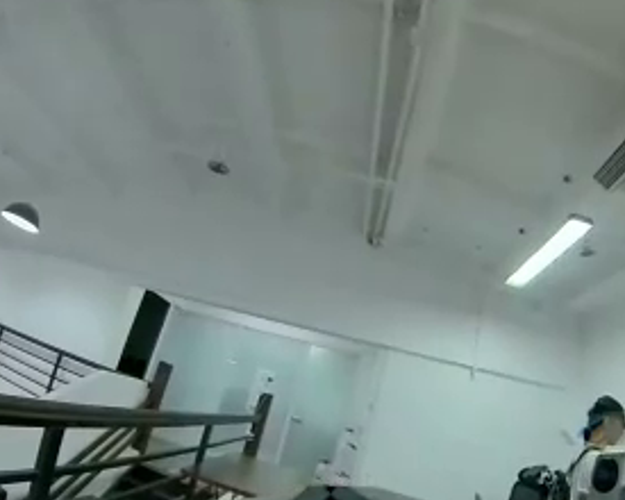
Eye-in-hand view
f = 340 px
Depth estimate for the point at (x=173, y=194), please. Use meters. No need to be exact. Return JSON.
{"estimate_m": 4.85}
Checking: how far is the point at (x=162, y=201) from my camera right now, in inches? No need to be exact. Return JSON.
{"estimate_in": 190}
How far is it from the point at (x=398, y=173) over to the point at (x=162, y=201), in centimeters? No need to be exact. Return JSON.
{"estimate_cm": 339}
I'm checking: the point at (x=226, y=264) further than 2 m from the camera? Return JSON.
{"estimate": true}
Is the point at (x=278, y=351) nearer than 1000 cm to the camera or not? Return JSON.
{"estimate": true}
